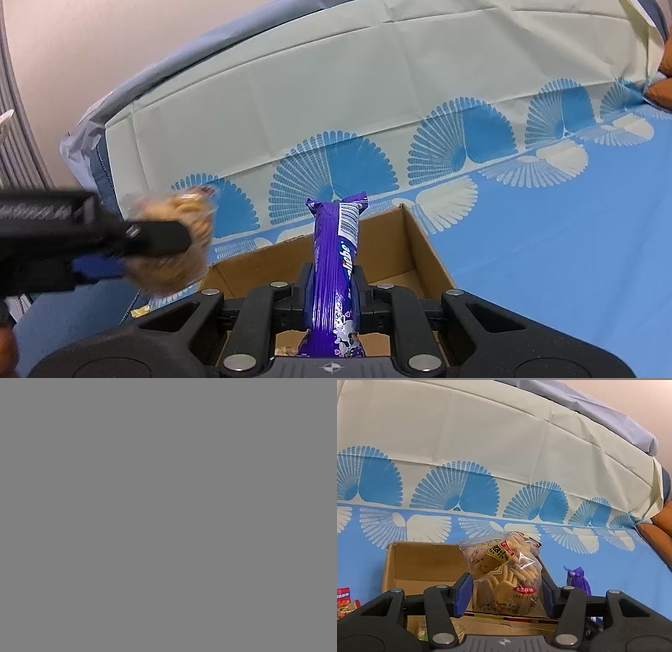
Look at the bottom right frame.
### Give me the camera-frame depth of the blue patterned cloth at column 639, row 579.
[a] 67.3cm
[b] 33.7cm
[a]

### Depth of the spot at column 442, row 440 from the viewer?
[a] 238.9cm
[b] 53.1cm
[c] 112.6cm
[b]

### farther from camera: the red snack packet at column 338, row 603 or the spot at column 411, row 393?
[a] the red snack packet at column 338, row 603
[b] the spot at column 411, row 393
[b]

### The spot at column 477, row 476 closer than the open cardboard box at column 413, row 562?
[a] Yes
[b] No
[b]

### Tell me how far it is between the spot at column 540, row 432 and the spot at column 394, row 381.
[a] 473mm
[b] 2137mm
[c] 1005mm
[a]

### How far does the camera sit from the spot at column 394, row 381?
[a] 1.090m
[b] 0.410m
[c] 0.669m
[b]

